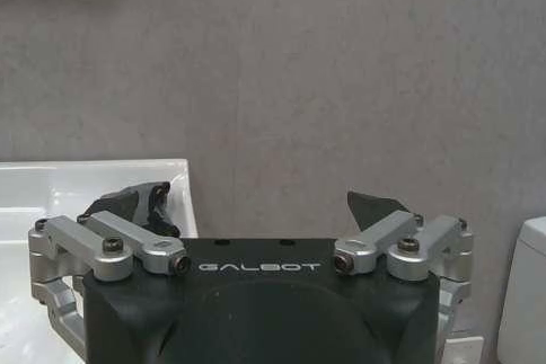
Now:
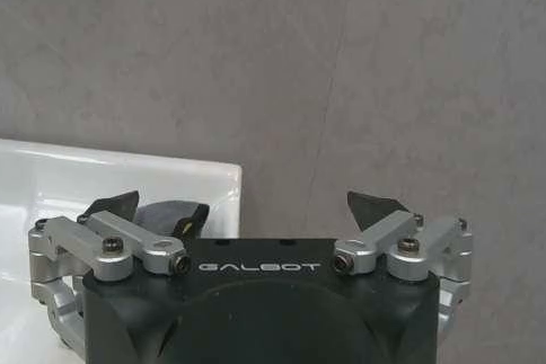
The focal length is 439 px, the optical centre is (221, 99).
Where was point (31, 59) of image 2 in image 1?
[40, 104]
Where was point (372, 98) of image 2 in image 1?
[264, 105]
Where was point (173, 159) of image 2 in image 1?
[141, 161]
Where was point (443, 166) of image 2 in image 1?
[314, 143]
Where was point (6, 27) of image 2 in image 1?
[23, 85]
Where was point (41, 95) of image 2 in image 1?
[47, 128]
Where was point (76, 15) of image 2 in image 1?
[70, 72]
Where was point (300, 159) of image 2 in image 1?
[225, 151]
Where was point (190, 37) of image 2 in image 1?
[145, 79]
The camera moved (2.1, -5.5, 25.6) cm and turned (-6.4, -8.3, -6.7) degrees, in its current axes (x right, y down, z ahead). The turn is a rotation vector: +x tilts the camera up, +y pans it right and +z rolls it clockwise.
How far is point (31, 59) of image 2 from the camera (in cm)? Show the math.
Match in image 1: (40, 104)
Lens distortion: small
Without the rotation = (40, 104) rotated by (6.4, 8.3, 6.7) degrees = (113, 39)
Disparity in x = 113 - 31 = 82 px
Pixels from centre = 113 - 221 = -108 px
Depth = (focal length · move right - pixels from centre · move ahead) / disparity = (439 · 2.1 - (-108) · 25.6) / 82 = (921.9 - (-2764.8)) / 82 = 3686.7 / 82 = 45.0 cm
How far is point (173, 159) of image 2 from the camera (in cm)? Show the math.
Match in image 1: (141, 161)
Lens distortion: small
Without the rotation = (141, 161) rotated by (6.4, 8.3, 6.7) degrees = (202, 105)
Disparity in y = 105 - 159 = -54 px
Pixels from centre = 105 - 99 = 6 px
Depth = (focal length · move down - pixels from centre · move ahead) / disparity = (439 · (-5.5) - 6 · 25.6) / (-54) = (-2414.5 - 153.6) / (-54) = -2568.1 / (-54) = 47.6 cm
